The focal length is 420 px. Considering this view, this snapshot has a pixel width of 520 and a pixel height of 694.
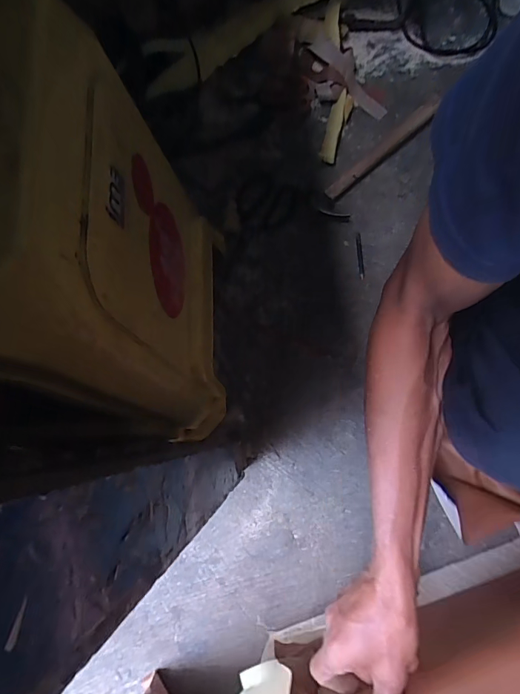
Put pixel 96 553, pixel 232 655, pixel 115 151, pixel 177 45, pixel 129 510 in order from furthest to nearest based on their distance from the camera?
pixel 177 45 → pixel 232 655 → pixel 115 151 → pixel 129 510 → pixel 96 553

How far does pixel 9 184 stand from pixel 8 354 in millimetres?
94

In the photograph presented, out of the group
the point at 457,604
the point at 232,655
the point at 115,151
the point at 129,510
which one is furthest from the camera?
the point at 232,655

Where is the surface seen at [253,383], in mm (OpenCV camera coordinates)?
(-10, 60, 684)

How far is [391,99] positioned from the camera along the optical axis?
2.461 ft

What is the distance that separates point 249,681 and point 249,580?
14.0 centimetres

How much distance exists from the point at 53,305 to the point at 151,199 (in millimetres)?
193

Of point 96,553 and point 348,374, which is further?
point 348,374

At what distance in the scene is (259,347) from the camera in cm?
69.6

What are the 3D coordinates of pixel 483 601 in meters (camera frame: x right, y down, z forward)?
(0.243, 0.277, 0.453)

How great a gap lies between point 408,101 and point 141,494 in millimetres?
822

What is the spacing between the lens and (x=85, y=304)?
27.0cm

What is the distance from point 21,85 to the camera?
0.768 feet

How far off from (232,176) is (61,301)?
0.547 m

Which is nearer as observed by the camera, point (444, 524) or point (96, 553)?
point (96, 553)

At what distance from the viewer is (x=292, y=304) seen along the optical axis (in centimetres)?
70.8

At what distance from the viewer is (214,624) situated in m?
0.604

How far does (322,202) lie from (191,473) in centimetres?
56.9

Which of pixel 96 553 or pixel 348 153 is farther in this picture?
pixel 348 153

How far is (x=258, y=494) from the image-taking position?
0.642 m

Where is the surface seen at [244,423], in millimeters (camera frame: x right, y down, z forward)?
(-26, 123, 666)

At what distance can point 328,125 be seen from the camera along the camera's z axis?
2.426 feet

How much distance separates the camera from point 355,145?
739 mm
